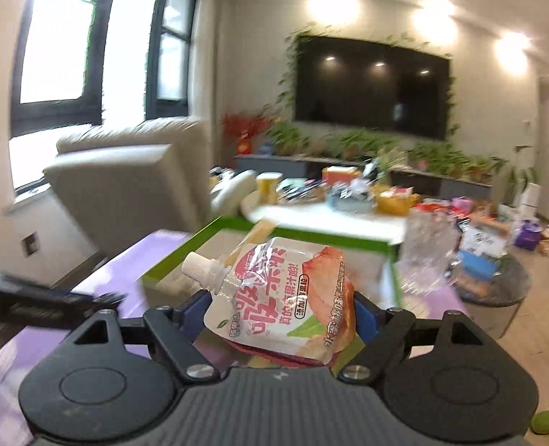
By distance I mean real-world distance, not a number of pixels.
Euclidean point (353, 150)–point (199, 92) - 1.5m
distance camera to point (319, 161) - 2.4m
point (309, 192) depth - 1.1m
est. distance point (319, 161) to point (283, 158) - 0.3m
point (349, 177) depth from viewpoint - 1.2m
